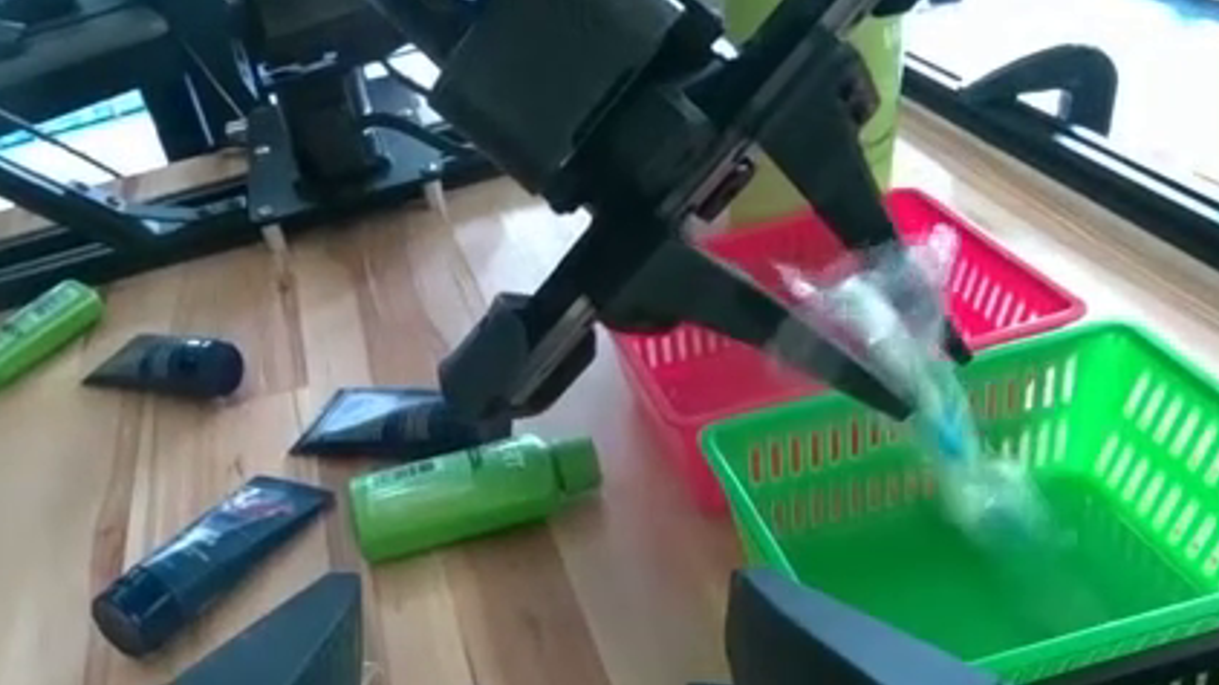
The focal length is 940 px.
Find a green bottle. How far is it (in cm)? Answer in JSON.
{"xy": [437, 501], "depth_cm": 35.5}
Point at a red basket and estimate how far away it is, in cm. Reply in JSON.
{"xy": [706, 380], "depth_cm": 40.9}
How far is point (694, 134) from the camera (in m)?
0.225
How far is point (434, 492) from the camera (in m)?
0.356
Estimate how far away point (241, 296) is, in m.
0.555
